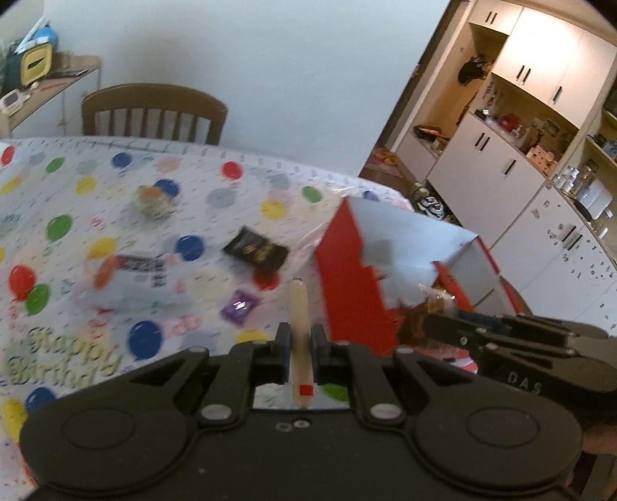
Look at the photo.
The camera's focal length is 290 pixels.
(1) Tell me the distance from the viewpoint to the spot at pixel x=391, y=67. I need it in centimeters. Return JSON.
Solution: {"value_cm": 98.4}
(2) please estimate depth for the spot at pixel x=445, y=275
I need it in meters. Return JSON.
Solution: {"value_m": 0.331}
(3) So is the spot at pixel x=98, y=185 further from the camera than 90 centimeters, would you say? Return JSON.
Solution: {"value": false}
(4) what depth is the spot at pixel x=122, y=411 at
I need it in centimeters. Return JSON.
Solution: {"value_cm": 5.2}
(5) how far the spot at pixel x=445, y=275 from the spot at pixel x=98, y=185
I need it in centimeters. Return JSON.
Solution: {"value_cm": 52.7}
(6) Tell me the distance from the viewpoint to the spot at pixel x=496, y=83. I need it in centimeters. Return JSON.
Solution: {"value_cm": 169.6}
